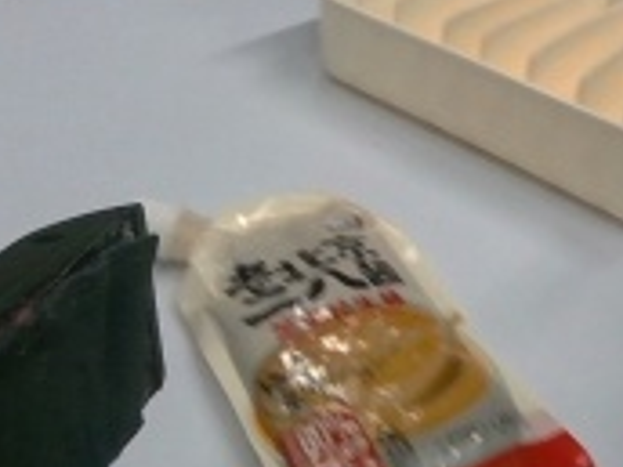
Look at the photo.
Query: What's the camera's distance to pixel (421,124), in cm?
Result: ~40.0 cm
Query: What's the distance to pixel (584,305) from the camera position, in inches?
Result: ~11.6 in
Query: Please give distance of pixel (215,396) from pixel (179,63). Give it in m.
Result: ~0.232 m
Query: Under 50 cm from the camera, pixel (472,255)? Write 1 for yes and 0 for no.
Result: 1
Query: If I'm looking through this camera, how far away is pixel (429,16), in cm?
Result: ~38.0 cm
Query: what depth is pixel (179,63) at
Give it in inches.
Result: ~17.3 in
